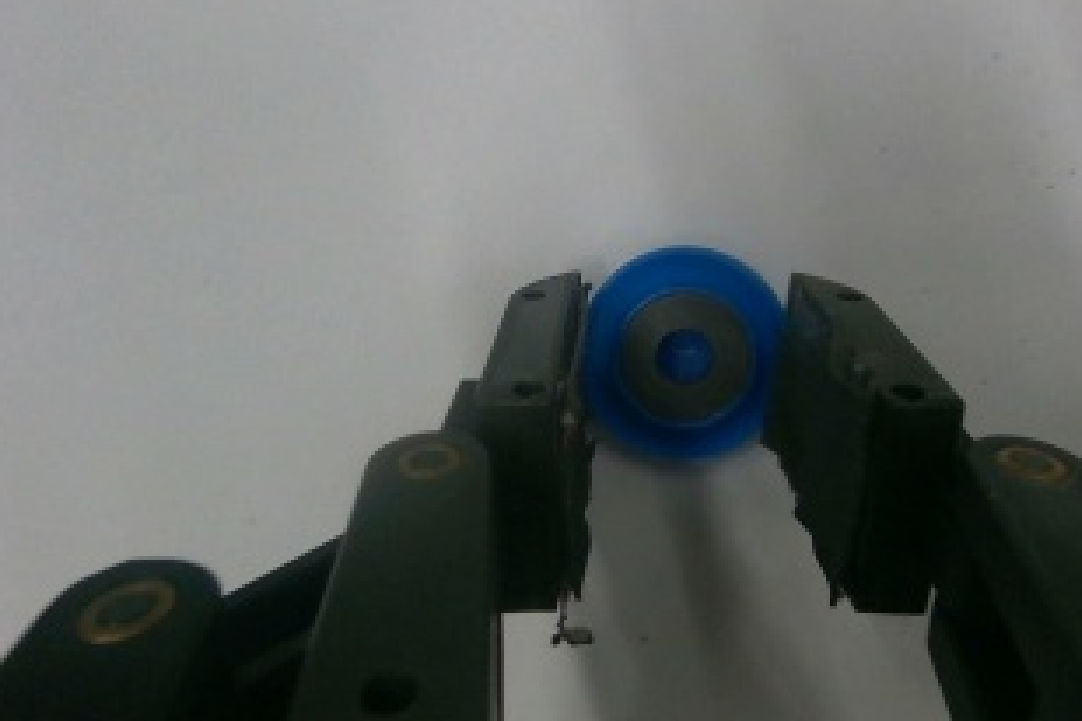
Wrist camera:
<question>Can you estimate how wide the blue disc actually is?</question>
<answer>In reality, the blue disc is 2.2 cm wide.</answer>
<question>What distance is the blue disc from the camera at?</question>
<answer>In camera coordinates, the blue disc has a depth of 8.5 cm.</answer>
